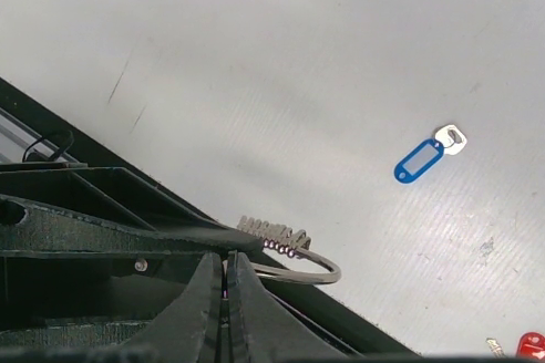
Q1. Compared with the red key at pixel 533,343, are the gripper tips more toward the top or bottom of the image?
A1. Top

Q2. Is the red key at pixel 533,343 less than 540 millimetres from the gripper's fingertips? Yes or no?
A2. Yes

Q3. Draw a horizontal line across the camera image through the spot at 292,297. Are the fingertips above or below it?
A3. Above

